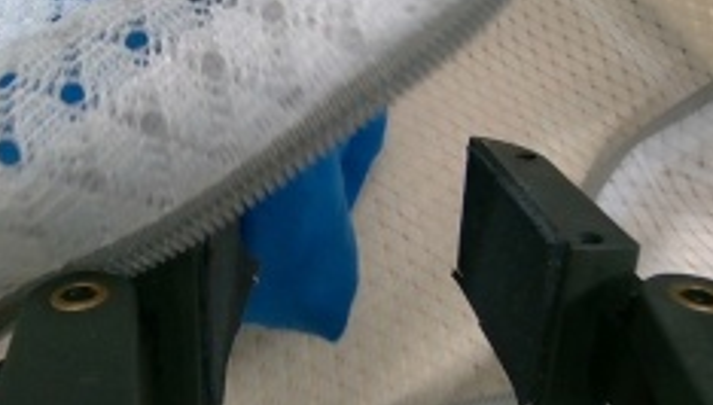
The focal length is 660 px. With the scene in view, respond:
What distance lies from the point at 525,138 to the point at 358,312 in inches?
3.40

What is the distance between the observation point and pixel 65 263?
0.080 m

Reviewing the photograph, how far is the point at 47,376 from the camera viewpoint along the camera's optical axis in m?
0.059

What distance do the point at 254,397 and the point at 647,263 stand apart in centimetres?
12.8

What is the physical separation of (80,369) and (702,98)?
231mm

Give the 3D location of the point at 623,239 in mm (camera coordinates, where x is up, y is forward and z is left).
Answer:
(-4, 80, -31)

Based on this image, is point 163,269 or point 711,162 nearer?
point 163,269

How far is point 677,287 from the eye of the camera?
75 mm

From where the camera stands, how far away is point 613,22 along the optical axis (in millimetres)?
259

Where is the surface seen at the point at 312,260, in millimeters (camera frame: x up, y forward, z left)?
(-12, 139, 10)

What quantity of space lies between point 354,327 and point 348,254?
0.111 feet

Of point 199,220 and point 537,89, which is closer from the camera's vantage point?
point 199,220

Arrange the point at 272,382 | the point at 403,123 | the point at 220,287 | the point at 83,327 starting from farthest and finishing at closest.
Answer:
the point at 403,123, the point at 272,382, the point at 220,287, the point at 83,327

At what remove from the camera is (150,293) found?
0.078 metres

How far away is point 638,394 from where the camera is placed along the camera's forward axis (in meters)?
0.073

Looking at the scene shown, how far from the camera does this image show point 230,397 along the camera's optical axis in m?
0.155

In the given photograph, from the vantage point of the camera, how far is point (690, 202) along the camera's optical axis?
225 mm

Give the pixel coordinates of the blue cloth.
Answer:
(306, 239)
